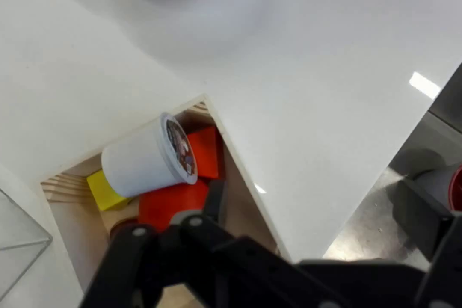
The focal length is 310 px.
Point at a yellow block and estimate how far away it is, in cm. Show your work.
Location: (108, 199)
Edge pixels: (88, 177), (117, 207)
Span in pixels = sqrt((117 - 88)^2 + (207 - 177)^2) = 42 px
Actual span: about 3.1 cm
Distance = focal length * actual span / span in pixels = 310 * 3.1 / 42 = 22.9 cm
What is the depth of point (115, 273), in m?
0.09
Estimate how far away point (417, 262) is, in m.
0.41
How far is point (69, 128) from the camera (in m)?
0.28
